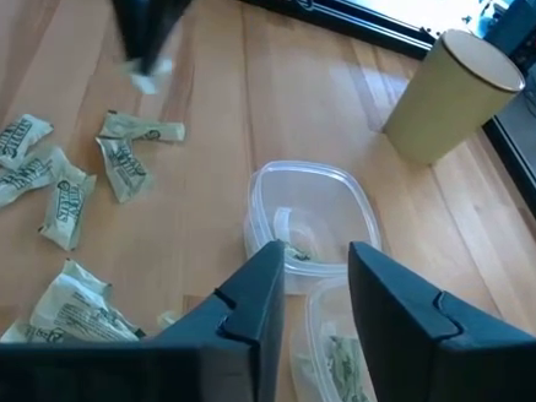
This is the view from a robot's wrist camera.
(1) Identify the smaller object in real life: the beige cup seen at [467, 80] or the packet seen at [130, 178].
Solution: The packet
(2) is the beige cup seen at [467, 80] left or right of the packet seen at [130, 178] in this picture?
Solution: Right
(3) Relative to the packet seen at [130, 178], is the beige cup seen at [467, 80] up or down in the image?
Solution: Up
